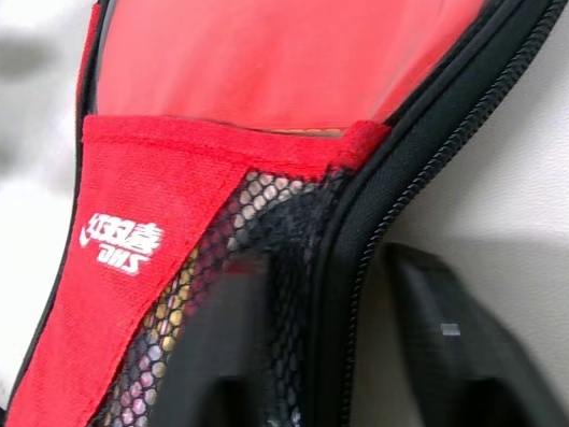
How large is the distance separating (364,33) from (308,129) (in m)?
0.025

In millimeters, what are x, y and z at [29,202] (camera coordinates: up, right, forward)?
(5, -122, 201)

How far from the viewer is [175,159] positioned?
0.376 ft

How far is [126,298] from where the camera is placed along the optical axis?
4.33 inches

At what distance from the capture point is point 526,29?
0.077 m

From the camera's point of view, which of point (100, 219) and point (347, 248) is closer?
point (347, 248)

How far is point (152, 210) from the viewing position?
0.373 ft

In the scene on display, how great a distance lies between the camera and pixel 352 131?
0.084 meters

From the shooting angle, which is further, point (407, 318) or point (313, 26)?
point (313, 26)

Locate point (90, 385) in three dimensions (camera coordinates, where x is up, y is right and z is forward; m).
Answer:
(-0.045, -0.051, 0.110)

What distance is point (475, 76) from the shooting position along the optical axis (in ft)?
0.251

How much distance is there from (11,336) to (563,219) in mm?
208

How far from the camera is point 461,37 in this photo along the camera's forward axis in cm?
7.8

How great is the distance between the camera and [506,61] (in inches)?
3.03

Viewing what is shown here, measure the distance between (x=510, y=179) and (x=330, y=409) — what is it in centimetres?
6.4

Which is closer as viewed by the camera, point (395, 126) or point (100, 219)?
point (395, 126)

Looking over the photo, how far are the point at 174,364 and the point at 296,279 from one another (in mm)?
28

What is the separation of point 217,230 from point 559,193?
3.04 inches

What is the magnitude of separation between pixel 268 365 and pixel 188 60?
0.095 m

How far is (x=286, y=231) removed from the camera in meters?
0.090

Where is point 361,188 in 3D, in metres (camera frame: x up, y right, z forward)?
(0.005, 0.015, 0.080)
